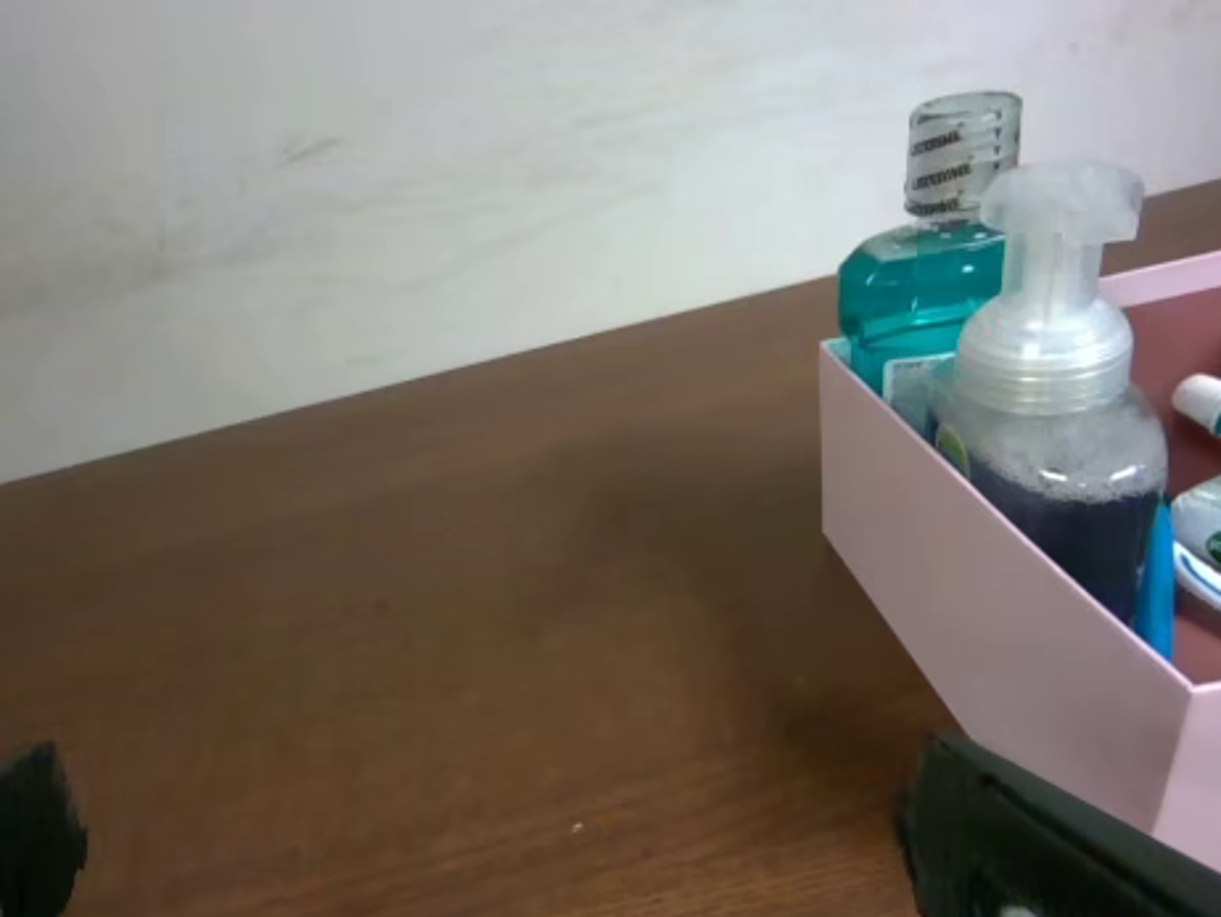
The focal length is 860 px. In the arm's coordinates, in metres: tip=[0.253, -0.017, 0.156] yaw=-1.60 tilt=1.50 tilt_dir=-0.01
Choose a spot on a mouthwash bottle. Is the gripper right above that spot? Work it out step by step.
Mouthwash bottle: at (921, 276)
Going straight down, the gripper lands: below the picture
Gap right in the picture ~ 0.138 m
Gap up in the picture ~ 0.218 m
Picture right, in the arm's axes = (cos(yaw), sin(yaw)) = (cos(-1.60), sin(-1.60)) = (-0.029, -1.000)
Picture up, in the arm's axes = (-sin(yaw), cos(yaw)) = (1.000, -0.029)
Move = gap right * picture right + gap up * picture up = 0.138 * (-0.029, -1.000) + 0.218 * (1.000, -0.029) = (0.214, -0.144) m
New position = tip + move = (0.253, -0.017) + (0.214, -0.144) = (0.467, -0.161) m
Distance to move = sqrt(0.214**2 + (-0.144)**2) = 0.258 m
Lined up (within 0.02 m)? 0.258 >= 0.02, so no
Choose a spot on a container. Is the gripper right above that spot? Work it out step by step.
Container: at (1190, 743)
Going straight down, the gripper lands: below the picture
Gap right in the picture ~ 0.132 m
Gap up in the picture ~ 0.063 m
Picture right, in the arm's axes = (cos(yaw), sin(yaw)) = (cos(-1.60), sin(-1.60)) = (-0.029, -1.000)
Picture up, in the arm's axes = (-sin(yaw), cos(yaw)) = (1.000, -0.029)
Move = gap right * picture right + gap up * picture up = 0.132 * (-0.029, -1.000) + 0.063 * (1.000, -0.029) = (0.059, -0.134) m
New position = tip + move = (0.253, -0.017) + (0.059, -0.134) = (0.312, -0.151) m
Distance to move = sqrt(0.059**2 + (-0.134)**2) = 0.146 m
Lined up (within 0.02 m)? 0.146 >= 0.02, so no
